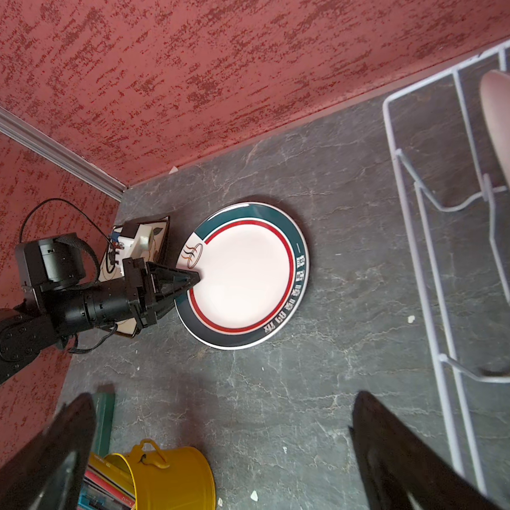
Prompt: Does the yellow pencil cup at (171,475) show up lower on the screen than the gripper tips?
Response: Yes.

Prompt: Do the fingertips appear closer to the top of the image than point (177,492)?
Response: Yes.

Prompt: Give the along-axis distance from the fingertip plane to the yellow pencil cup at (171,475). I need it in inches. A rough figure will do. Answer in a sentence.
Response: Along where the gripper points, the separation between its tips and the yellow pencil cup at (171,475) is 4 inches.

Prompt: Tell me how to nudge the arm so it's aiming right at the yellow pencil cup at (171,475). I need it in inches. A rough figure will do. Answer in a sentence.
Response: Pointing the fingers straight at the yellow pencil cup at (171,475) calls for a shift of 2 inches to the left and 10 inches down.

